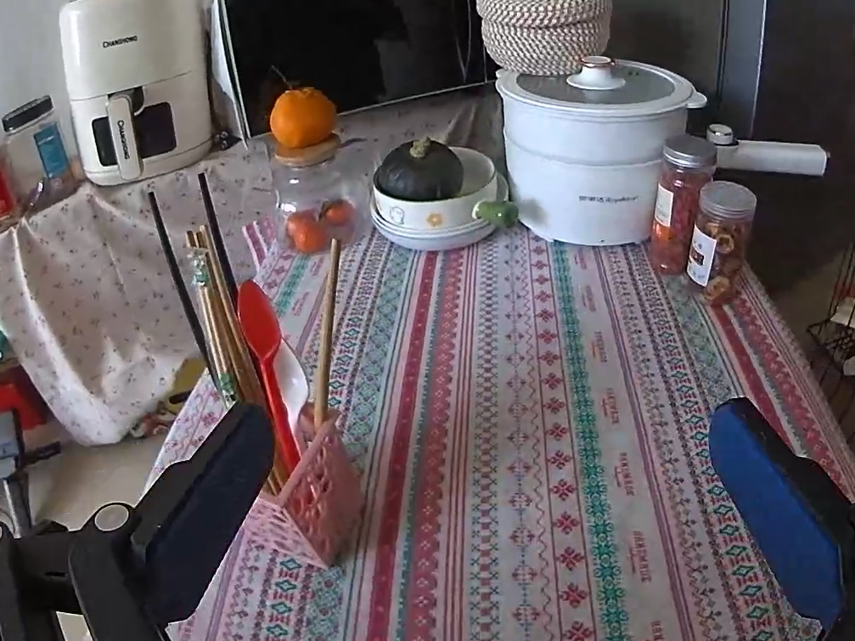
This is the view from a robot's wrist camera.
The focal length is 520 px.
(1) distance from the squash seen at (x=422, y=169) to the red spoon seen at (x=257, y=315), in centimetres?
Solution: 34.6 centimetres
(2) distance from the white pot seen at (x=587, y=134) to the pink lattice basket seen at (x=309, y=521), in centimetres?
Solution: 42.8 centimetres
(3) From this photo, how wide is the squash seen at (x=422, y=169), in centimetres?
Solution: 10.2 centimetres
